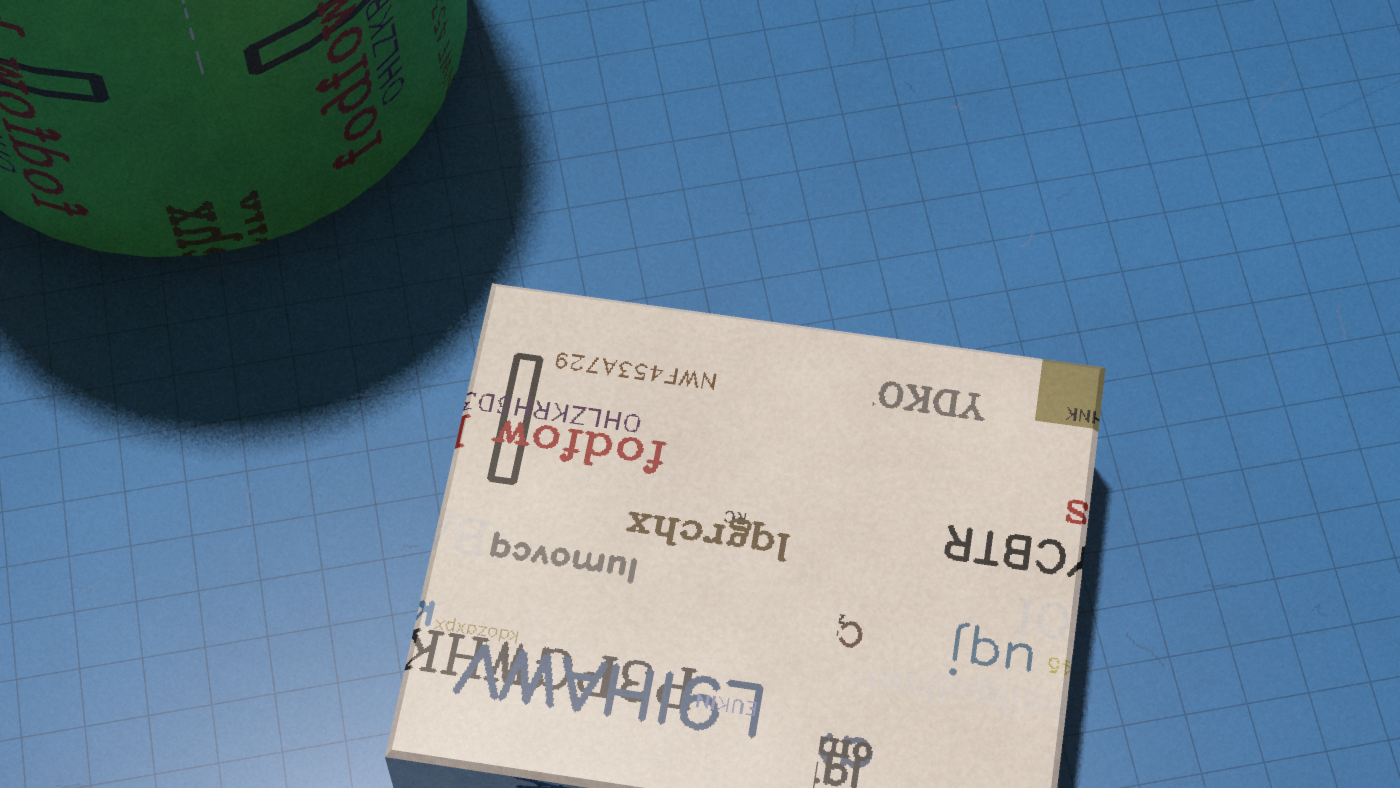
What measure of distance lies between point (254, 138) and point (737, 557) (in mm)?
90

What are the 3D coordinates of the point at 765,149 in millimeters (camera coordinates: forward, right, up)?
(453, 10, 36)

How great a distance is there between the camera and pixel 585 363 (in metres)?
0.406

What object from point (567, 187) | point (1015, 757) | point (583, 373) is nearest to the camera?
point (1015, 757)

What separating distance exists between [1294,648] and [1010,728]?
54 millimetres

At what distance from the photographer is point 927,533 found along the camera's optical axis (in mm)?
394

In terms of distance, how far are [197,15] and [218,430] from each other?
0.068 metres

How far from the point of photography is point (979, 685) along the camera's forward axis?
0.384m

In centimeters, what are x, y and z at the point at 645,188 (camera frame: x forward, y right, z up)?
(45.0, -0.8, 3.0)

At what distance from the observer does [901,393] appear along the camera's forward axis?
1.324 ft

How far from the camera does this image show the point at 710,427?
1.317 ft

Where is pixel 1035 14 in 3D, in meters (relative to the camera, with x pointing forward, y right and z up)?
(0.464, 0.051, 0.058)

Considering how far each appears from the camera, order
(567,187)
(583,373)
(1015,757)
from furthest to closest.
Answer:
(567,187), (583,373), (1015,757)

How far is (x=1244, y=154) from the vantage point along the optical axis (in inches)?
17.79

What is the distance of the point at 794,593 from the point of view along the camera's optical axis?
0.390 m

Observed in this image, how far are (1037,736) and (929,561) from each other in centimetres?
2.7

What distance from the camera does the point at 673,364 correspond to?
406 millimetres

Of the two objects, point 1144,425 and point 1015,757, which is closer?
point 1015,757

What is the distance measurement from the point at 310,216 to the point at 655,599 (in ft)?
0.287

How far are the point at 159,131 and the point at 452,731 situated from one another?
0.303ft

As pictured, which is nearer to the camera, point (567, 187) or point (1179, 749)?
point (1179, 749)

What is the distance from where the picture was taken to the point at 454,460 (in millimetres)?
400
